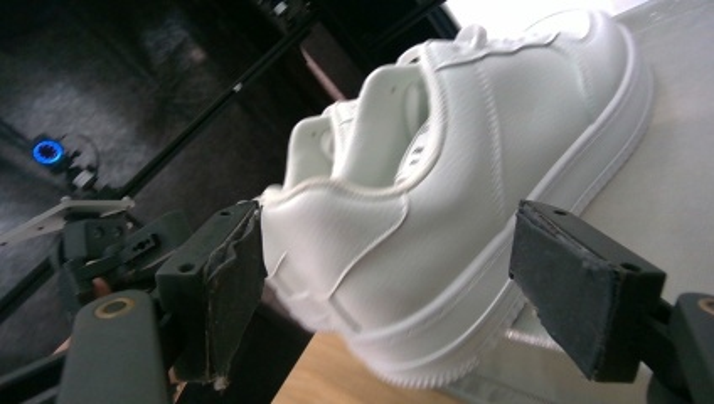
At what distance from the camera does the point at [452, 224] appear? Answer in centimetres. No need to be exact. 15
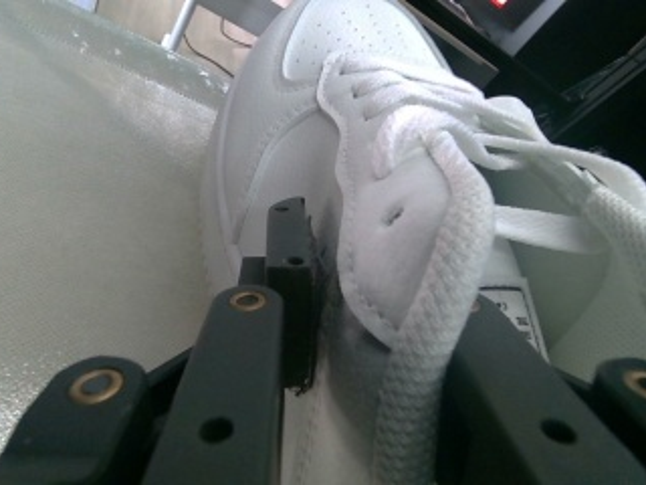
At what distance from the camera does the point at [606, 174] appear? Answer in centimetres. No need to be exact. 10
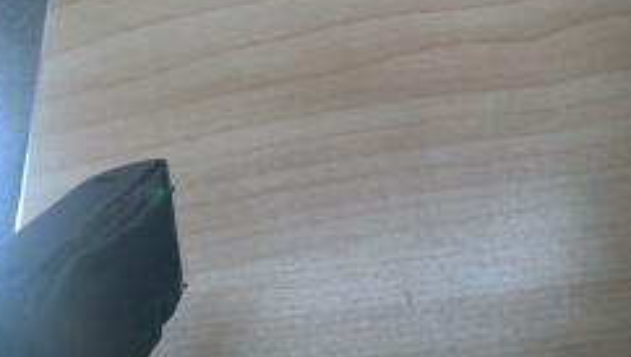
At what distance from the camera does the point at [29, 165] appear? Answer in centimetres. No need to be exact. 14
